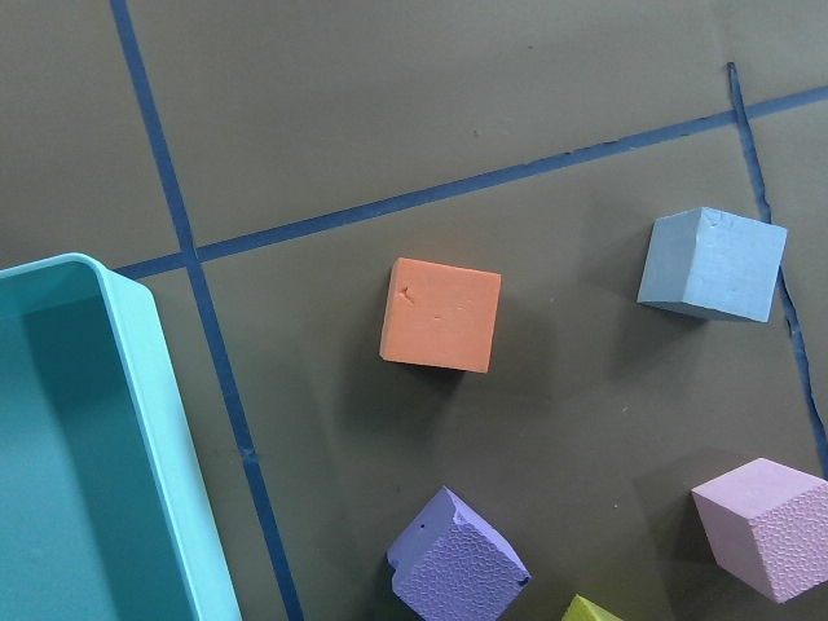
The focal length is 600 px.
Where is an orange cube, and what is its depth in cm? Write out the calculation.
Pixel: (441, 309)
Endpoints: (387, 308), (493, 323)
Size in pixels = √((493 - 387)² + (323 - 308)²) = 107 px
True size ≈ 6.3 cm
Depth = focal length · true size / size in pixels = 600 · 6.3 / 107 = 35.3 cm
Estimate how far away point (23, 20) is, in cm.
37.8
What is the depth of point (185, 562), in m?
0.292
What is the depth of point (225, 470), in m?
0.393
